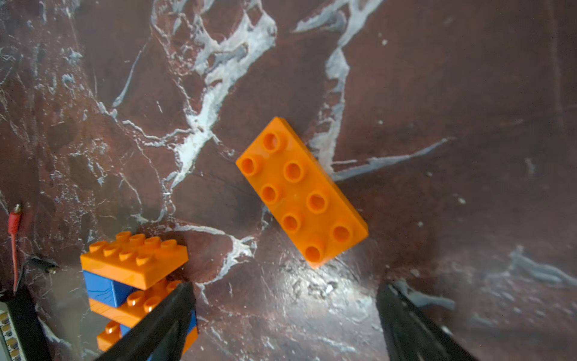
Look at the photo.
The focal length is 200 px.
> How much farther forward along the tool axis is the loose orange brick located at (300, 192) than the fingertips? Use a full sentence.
Measured along the approach axis, the fingertips are short of the loose orange brick located at (300, 192) by 1.8 centimetres.
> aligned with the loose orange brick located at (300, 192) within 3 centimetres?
no
